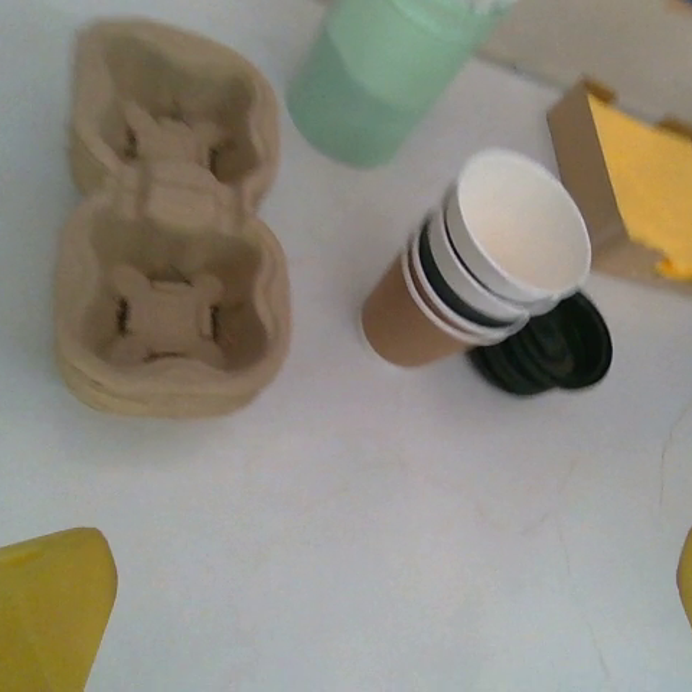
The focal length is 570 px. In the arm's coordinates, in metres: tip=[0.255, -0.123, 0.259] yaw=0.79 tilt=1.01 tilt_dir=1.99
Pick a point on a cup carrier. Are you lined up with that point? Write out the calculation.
Cup carrier: at (169, 216)
Spot straight below the gripper: (155, 605)
Error right in the image: about -0.035 m, ignoring height (the point only appears right of the landing spot because of the viewpoint)
Error up in the image: about 0.169 m
Image right, in the arm's axes = (cos(yaw), sin(yaw)) = (cos(0.79), sin(0.79)) = (0.704, 0.710)
Image up, in the arm's axes = (-sin(yaw), cos(yaw)) = (-0.710, 0.704)
Move = error right * image right + error up * image up = -0.035 * (0.704, 0.710) + 0.169 * (-0.710, 0.704) = (-0.145, 0.094) m
New position = tip + move = (0.255, -0.123) + (-0.145, 0.094) = (0.110, -0.029) m
Distance to move = sqrt((-0.145)^2 + 0.094^2) = 0.173 m
Lined up (within 0.02 m)? 0.173 >= 0.02, so no
